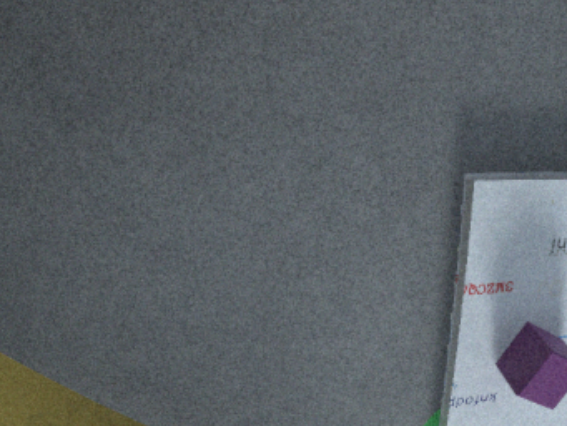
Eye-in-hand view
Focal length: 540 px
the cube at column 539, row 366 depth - 28.7 cm
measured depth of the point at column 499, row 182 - 28.5 cm
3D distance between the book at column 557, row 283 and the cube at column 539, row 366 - 5.8 cm
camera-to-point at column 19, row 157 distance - 28.0 cm
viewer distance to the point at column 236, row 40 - 26.8 cm
